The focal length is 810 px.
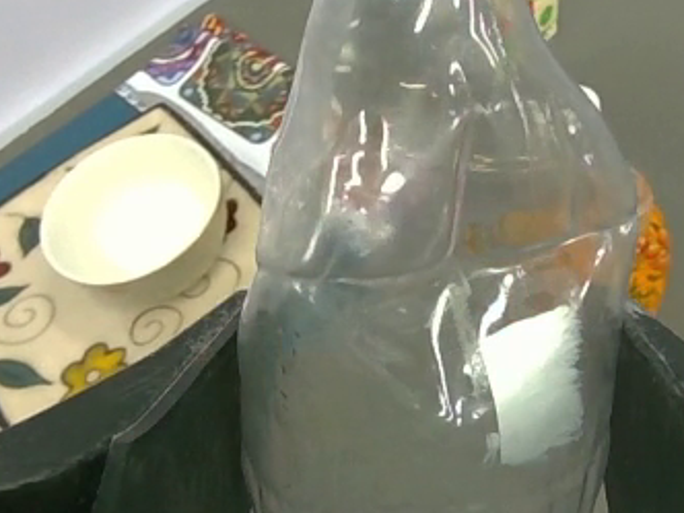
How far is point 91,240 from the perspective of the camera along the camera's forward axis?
1.792ft

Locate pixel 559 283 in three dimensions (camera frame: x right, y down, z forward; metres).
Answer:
(0.028, 0.003, 0.103)

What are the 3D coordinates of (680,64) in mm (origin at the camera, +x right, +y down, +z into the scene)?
(256, -145, 579)

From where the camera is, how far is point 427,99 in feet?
0.326

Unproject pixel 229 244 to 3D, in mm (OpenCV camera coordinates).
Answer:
(-75, -9, 558)

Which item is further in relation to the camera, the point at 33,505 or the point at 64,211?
the point at 64,211

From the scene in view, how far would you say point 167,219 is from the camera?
1.817 feet

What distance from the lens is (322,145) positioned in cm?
10.3

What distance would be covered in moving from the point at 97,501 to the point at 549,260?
2.31 inches

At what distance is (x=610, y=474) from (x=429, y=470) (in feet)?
0.129

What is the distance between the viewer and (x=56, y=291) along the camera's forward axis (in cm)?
57.8

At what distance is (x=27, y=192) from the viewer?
2.099ft

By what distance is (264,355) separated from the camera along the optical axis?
0.364 ft

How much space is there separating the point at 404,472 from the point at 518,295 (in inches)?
1.05

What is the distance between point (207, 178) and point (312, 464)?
43.1 centimetres

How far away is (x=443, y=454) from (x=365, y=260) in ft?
0.087

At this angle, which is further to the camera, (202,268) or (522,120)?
(202,268)

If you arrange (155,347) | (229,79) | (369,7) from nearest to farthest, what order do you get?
(369,7)
(155,347)
(229,79)

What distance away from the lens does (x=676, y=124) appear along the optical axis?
550 mm

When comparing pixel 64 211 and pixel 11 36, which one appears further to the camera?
pixel 11 36

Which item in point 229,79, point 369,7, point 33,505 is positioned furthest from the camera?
point 229,79

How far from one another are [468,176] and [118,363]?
0.466 meters

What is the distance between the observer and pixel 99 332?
1.805ft
